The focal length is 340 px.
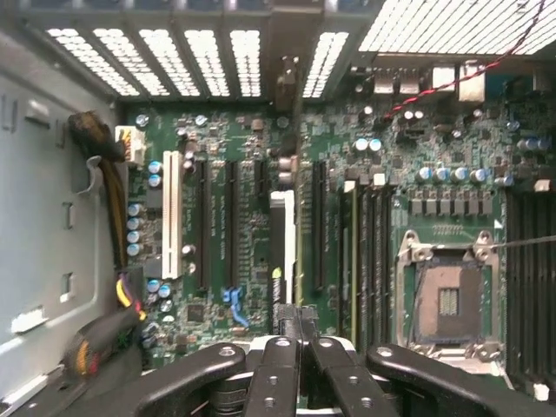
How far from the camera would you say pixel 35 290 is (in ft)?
0.515

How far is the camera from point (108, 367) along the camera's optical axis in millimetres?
180

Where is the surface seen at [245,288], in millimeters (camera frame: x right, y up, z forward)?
(-22, -54, 243)

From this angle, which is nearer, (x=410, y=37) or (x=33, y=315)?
(x=33, y=315)

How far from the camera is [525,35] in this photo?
0.181 meters

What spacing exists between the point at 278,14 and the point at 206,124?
0.119m

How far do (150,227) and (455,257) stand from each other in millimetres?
220

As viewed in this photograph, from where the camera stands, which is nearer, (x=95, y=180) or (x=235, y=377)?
(x=235, y=377)

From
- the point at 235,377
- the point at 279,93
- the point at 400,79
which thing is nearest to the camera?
the point at 235,377

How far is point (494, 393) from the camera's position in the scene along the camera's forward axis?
81mm

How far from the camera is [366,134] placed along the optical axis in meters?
0.248

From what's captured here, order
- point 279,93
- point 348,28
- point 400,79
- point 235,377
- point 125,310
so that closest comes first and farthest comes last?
point 235,377
point 348,28
point 125,310
point 279,93
point 400,79

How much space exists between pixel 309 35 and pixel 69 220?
15.6cm

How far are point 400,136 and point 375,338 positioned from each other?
0.473ft

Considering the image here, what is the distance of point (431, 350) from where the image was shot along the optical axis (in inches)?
9.54

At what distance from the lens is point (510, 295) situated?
0.248m

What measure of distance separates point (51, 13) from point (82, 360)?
159 mm

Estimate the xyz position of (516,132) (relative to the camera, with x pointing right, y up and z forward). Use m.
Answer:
(0.178, 0.060, 0.251)

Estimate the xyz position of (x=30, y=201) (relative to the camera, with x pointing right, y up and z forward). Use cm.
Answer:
(-11.2, 0.5, 15.4)

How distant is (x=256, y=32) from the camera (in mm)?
151

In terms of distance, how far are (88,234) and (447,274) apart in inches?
9.54

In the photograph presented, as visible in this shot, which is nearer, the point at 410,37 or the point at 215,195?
the point at 410,37

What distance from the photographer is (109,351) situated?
18.5 cm
